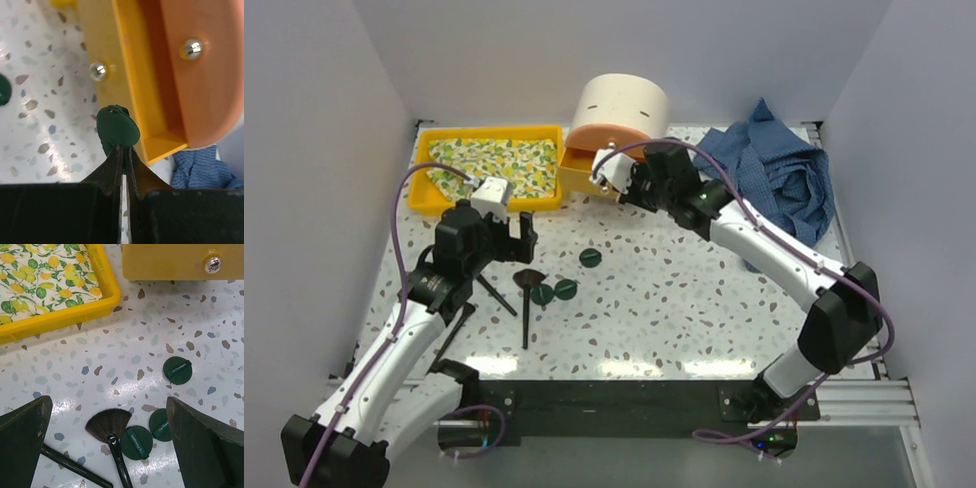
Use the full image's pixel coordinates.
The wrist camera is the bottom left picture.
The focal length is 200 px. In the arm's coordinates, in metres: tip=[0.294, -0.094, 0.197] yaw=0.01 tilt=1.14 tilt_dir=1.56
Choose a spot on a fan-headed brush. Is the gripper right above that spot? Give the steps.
Fan-headed brush: at (109, 424)
Going straight down, the gripper lands at: (108, 415)
Gap right in the image ≈ 0.001 m
Gap up in the image ≈ -0.014 m
Image right, in the arm's axes = (cos(yaw), sin(yaw)) = (cos(0.01), sin(0.01)) = (1.000, 0.010)
Image up, in the arm's axes = (-sin(yaw), cos(yaw)) = (-0.010, 1.000)
Move = gap right × image right + gap up × image up = 0.001 × (1.000, 0.010) + (-0.014) × (-0.010, 1.000) = (0.001, -0.014) m
New position = tip + move = (0.294, -0.094) + (0.001, -0.014) = (0.295, -0.108) m
Distance to move = √(0.001² + (-0.014)²) = 0.014 m
Lined up (within 0.02 m)? 0.014 < 0.02, so yes
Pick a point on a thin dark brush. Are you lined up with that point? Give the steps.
Thin dark brush: at (73, 467)
Going straight down, the gripper lands at: (108, 415)
Gap right in the image ≈ -0.050 m
Gap up in the image ≈ -0.076 m
Image right, in the arm's axes = (cos(yaw), sin(yaw)) = (cos(0.01), sin(0.01)) = (1.000, 0.010)
Image up, in the arm's axes = (-sin(yaw), cos(yaw)) = (-0.010, 1.000)
Move = gap right × image right + gap up × image up = -0.050 × (1.000, 0.010) + (-0.076) × (-0.010, 1.000) = (-0.049, -0.076) m
New position = tip + move = (0.294, -0.094) + (-0.049, -0.076) = (0.245, -0.170) m
Distance to move = √((-0.049)² + (-0.076)²) = 0.090 m
Lined up (within 0.02 m)? 0.090 ≥ 0.02, so no
